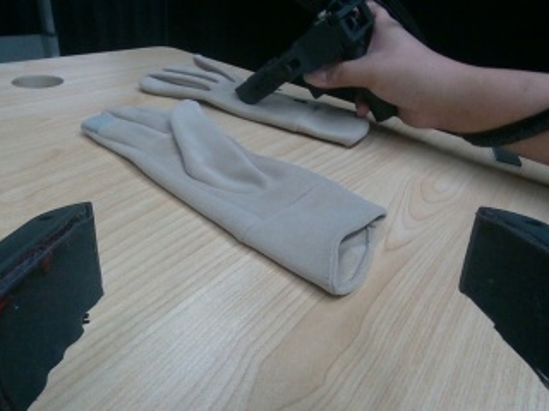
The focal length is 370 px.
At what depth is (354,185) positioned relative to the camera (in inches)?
11.03

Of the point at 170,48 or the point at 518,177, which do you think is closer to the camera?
the point at 518,177

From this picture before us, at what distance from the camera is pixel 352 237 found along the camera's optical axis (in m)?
0.223

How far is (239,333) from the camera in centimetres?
15.6

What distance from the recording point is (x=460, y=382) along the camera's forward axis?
15.3 cm

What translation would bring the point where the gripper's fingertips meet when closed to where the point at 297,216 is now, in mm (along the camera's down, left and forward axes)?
(-1, -13, 120)

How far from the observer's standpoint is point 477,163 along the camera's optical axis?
1.127 feet

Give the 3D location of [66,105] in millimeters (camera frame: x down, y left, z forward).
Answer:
(-94, 196, 334)

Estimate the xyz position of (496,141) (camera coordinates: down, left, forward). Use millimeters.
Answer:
(-51, -177, 311)

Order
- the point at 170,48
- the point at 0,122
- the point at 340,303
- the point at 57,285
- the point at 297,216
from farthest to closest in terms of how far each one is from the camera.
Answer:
the point at 170,48, the point at 0,122, the point at 297,216, the point at 340,303, the point at 57,285

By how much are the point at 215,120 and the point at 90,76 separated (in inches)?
7.34

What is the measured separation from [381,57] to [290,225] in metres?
0.187

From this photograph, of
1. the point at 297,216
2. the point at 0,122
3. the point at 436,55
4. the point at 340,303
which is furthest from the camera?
the point at 436,55

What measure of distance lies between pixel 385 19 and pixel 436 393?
0.295 m

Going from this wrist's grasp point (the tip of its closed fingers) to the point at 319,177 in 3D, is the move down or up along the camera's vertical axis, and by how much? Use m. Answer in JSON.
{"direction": "up", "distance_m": 0.029}

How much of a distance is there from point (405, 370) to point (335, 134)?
0.736ft

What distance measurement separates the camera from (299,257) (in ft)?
0.648

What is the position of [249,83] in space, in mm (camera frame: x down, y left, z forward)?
(-119, 25, 361)

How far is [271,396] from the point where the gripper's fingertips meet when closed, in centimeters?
6.5

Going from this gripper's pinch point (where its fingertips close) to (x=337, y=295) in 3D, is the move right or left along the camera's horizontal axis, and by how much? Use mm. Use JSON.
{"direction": "right", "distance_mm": 29}

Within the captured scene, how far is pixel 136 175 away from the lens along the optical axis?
249 mm

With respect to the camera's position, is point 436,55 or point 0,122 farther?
point 436,55

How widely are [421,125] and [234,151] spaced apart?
0.184m

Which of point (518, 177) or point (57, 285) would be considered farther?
point (518, 177)

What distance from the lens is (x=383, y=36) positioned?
1.070 ft

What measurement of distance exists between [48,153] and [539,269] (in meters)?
0.284

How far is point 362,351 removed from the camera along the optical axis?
0.158 meters
